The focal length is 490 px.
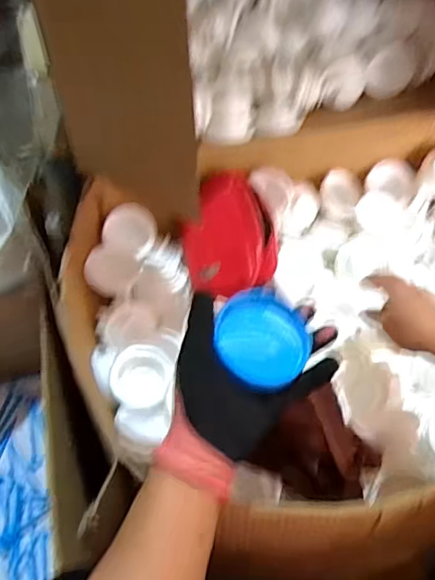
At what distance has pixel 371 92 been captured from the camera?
777mm

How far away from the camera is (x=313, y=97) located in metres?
0.733

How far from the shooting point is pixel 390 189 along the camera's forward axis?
2.552 ft

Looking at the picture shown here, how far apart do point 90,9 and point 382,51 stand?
449mm

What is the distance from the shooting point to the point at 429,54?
76.1 cm

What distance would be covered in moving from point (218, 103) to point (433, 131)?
32.8cm

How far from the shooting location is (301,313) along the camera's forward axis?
421mm

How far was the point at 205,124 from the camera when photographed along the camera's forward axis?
685mm

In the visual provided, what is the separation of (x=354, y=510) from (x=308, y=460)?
6.2 cm

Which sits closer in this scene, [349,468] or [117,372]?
[349,468]

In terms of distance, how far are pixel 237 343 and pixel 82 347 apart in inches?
9.76

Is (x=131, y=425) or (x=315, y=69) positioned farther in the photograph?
(x=315, y=69)

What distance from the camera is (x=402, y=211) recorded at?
755 mm

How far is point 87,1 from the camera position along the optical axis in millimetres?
544

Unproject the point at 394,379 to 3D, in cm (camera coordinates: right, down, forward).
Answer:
(21.7, 11.0, 59.7)

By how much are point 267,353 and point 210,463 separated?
100mm

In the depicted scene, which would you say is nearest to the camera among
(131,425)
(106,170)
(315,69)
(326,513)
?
(326,513)

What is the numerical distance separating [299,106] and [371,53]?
158mm

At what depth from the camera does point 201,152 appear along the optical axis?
0.691 metres

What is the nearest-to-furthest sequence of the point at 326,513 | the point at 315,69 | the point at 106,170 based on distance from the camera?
the point at 326,513 < the point at 106,170 < the point at 315,69

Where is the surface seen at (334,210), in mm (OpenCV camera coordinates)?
(180, -123, 762)

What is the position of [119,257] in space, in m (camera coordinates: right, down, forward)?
(-0.139, -0.045, 0.687)

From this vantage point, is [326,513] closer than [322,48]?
Yes
